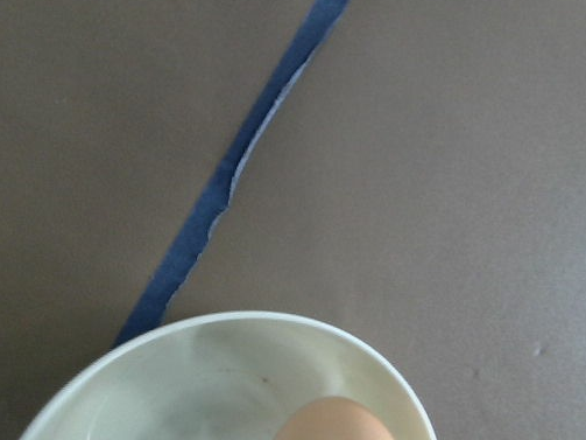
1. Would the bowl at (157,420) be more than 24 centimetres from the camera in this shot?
no
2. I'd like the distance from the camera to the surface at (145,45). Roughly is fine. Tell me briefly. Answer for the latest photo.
Roughly 17 centimetres from the viewpoint.
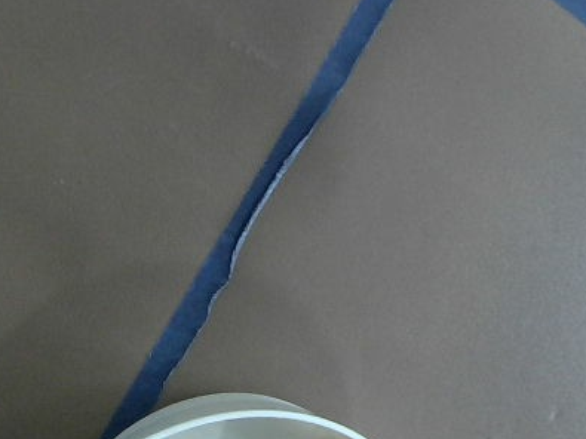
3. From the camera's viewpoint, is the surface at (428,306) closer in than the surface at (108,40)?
no
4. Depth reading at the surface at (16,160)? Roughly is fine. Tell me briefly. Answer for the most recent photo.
Depth: 21 centimetres.
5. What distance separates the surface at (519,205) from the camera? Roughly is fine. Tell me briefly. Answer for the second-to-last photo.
Around 21 centimetres.
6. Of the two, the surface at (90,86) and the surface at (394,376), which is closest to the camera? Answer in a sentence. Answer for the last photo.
The surface at (90,86) is nearer.
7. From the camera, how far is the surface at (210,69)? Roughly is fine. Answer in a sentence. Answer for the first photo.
It's about 18 centimetres away.
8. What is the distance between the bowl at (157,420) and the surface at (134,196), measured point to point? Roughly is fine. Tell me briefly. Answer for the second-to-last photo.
Straight line: 7 centimetres.
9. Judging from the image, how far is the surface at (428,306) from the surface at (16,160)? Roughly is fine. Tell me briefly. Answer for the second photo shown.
Best guess: 14 centimetres.
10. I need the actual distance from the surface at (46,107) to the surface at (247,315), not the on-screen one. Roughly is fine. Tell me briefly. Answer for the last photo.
9 centimetres
